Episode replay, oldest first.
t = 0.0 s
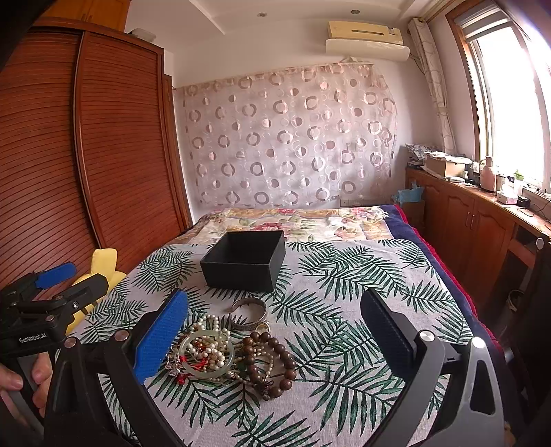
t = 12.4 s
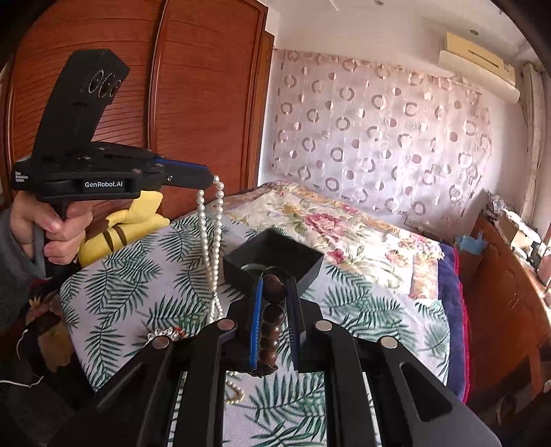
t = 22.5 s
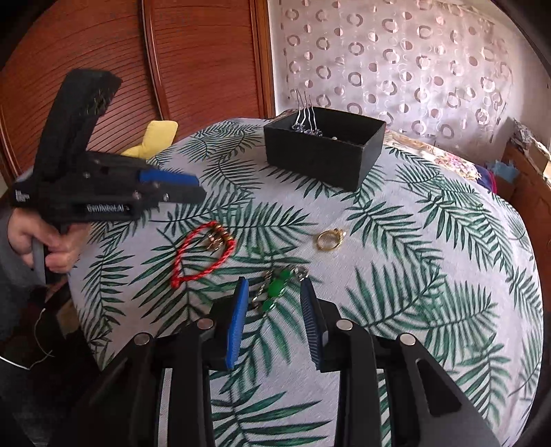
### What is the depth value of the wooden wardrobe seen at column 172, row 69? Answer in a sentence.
The camera sees the wooden wardrobe seen at column 172, row 69 at a depth of 649 mm.

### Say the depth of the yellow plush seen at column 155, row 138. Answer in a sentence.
The estimated depth of the yellow plush seen at column 155, row 138 from the camera is 546 mm.

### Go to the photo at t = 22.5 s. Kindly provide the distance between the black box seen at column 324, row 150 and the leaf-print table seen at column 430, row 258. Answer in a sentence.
A straight line from the black box seen at column 324, row 150 to the leaf-print table seen at column 430, row 258 would be 154 mm long.

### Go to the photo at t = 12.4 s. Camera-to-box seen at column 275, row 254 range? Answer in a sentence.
Seen from the camera, the box seen at column 275, row 254 lies at a depth of 426 mm.

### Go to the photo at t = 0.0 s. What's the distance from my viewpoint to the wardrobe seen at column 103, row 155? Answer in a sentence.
In camera coordinates, the wardrobe seen at column 103, row 155 has a depth of 741 mm.

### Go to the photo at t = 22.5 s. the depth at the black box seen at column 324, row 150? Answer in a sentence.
The z-distance from the camera to the black box seen at column 324, row 150 is 211 mm.

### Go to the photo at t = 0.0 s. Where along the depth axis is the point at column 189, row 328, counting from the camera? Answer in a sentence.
The point at column 189, row 328 lies at roughly 276 mm from the camera.

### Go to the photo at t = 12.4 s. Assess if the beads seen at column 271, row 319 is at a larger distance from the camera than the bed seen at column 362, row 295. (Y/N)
N.

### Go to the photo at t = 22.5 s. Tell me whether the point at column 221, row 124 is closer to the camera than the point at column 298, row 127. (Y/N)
N.

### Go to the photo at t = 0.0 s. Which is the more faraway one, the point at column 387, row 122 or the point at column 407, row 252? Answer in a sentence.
Comparing how far the point at column 387, row 122 and the point at column 407, row 252 are from the camera, the farther is the point at column 387, row 122.

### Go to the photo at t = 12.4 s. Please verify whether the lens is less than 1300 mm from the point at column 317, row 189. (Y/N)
N.

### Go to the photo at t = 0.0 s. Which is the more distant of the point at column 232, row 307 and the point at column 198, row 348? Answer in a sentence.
Comparing the point at column 198, row 348 and the point at column 232, row 307, the more distant object is the point at column 232, row 307.

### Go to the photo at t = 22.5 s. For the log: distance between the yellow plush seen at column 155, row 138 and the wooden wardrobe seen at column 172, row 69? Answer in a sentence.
The distance of the yellow plush seen at column 155, row 138 from the wooden wardrobe seen at column 172, row 69 is about 445 mm.

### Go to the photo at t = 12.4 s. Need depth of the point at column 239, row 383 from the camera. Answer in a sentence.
The camera is separated from the point at column 239, row 383 by 214 mm.

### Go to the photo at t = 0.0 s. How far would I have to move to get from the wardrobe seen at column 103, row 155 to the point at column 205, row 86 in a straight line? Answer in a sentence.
As the crow flies, the wardrobe seen at column 103, row 155 to the point at column 205, row 86 is 1658 mm.

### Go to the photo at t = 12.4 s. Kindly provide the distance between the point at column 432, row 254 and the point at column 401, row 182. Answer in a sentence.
Measured in 3D, the distance from the point at column 432, row 254 to the point at column 401, row 182 is 967 mm.

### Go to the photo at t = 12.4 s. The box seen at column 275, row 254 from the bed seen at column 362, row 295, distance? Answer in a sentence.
As the crow flies, the box seen at column 275, row 254 to the bed seen at column 362, row 295 is 189 mm.

